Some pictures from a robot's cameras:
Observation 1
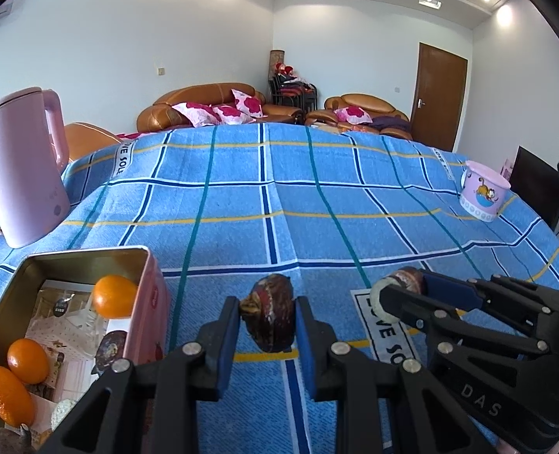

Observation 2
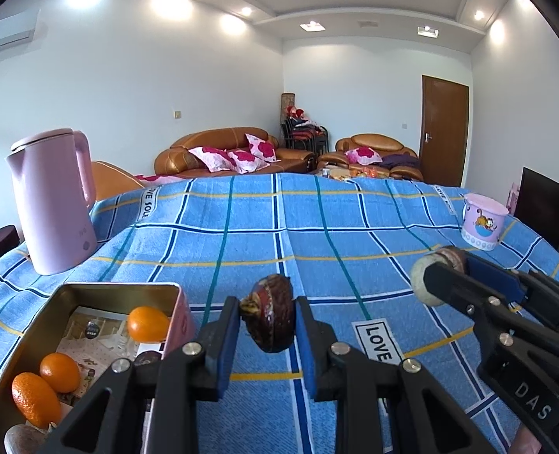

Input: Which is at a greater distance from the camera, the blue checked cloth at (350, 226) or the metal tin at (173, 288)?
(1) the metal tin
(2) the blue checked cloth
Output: 2
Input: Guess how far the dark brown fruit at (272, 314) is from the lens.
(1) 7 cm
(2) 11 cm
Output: 2
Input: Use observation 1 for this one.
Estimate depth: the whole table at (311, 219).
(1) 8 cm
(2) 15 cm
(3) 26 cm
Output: 3
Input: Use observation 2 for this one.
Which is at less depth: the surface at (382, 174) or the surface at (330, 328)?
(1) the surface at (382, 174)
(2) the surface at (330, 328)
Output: 2
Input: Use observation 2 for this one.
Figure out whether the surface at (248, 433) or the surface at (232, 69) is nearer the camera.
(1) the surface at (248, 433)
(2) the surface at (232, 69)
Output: 1
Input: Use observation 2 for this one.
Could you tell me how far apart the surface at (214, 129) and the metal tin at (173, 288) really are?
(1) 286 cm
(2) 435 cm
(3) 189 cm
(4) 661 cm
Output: 1
